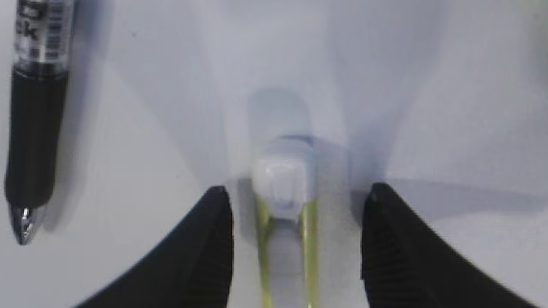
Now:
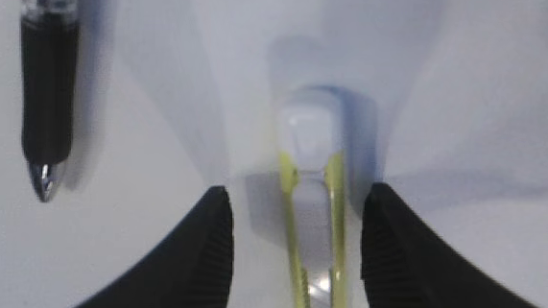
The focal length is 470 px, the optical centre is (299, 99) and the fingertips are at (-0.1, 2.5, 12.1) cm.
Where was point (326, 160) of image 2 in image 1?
[300, 208]
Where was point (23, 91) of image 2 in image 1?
[10, 136]
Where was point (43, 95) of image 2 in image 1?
[29, 140]
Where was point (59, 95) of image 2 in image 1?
[44, 140]
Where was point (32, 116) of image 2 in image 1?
[16, 160]
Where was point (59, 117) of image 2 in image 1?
[44, 161]
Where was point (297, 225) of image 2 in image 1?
[271, 271]
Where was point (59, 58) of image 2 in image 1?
[48, 104]
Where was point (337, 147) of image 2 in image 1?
[311, 195]
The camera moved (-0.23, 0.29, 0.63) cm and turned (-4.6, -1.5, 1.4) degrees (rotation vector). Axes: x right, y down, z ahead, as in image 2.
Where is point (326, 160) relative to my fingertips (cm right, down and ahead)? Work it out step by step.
In image 1: (300, 208)
Lens distortion: small, but the parallax is too slight for a reliable depth
Depth by eye ≈ 10.7 cm
Right of the camera = (x − centre x) × depth ÷ focal length = (326 − 299) × 10.7 ÷ 470 = 0.6 cm
Down from the camera = (y − centre y) × depth ÷ focal length = (160 − 99) × 10.7 ÷ 470 = 1.4 cm
Offset = (right, down, depth) − fingertips = (0.6, 1.4, 10.7) − (-0.1, 2.5, 12.1) = (0.7, -1.1, -1.4) cm
Between the fingers? maybe
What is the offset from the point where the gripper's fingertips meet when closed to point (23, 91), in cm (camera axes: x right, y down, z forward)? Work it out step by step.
In image 1: (10, 136)
Lens distortion: small, but the parallax is too slight for a reliable depth
Depth by eye ≈ 11.2 cm
Right of the camera = (x − centre x) × depth ÷ focal length = (23 − 299) × 11.2 ÷ 470 = -6.6 cm
Down from the camera = (y − centre y) × depth ÷ focal length = (91 − 99) × 11.2 ÷ 470 = -0.2 cm
Offset = (right, down, depth) − fingertips = (-6.6, -0.2, 11.2) − (-0.1, 2.5, 12.1) = (-6.5, -2.7, -0.9) cm
Between the fingers? no
